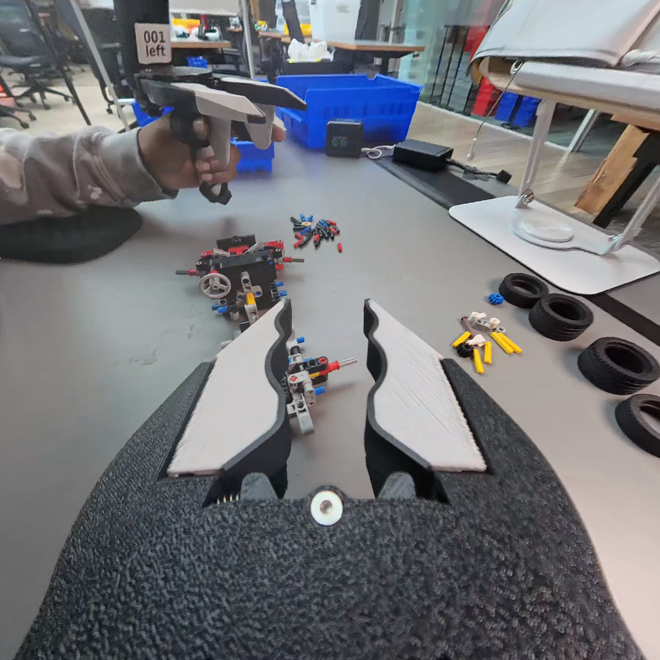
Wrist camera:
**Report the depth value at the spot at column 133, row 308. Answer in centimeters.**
27.0 centimeters.

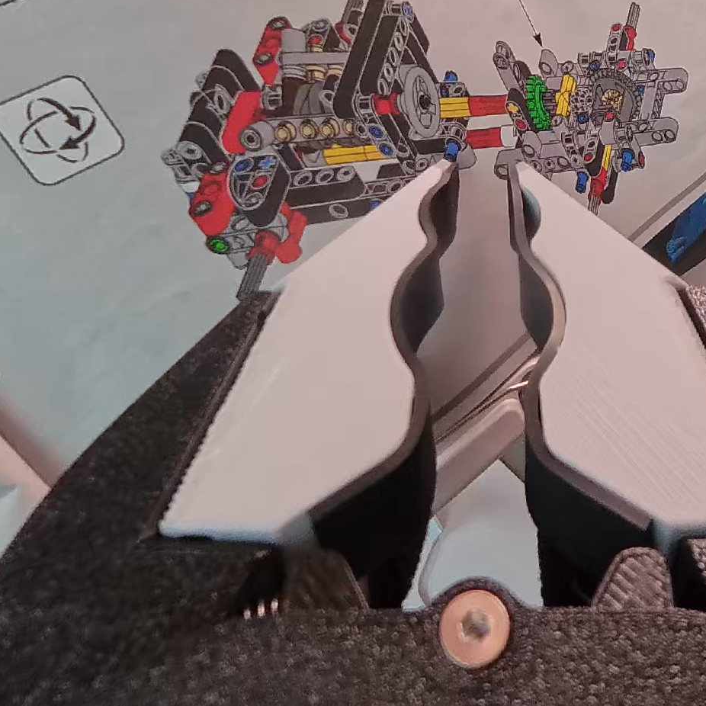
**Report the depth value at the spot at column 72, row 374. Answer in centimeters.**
13.4 centimeters.

